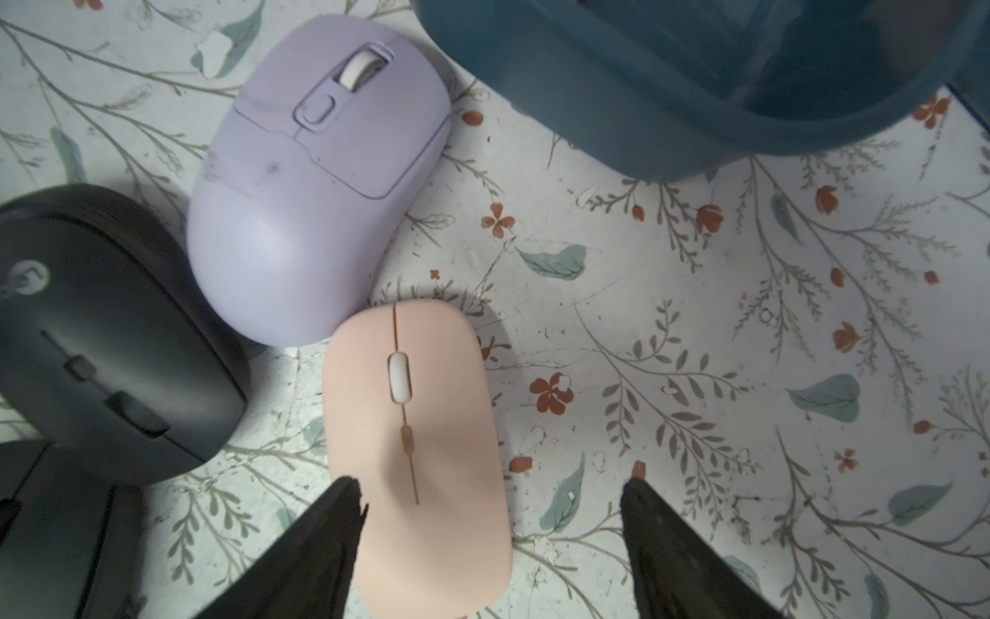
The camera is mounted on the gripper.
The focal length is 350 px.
Question: Which way — right or left — should the gripper move to back off from the lilac mouse @ <321, 214>?
Answer: Right

Question: which way from the peach-pink mouse @ <418, 439> is the gripper in the image, left or right?
Answer: Right

Question: If the robot picked up the peach-pink mouse @ <418, 439> and carried it over to the lilac mouse @ <321, 214>, would it move up or down in the image?
Answer: Up

Question: do the fingertips overshoot the lilac mouse @ <321, 214> when the gripper goes 6.5 cm forward? Return a boolean.
Answer: True

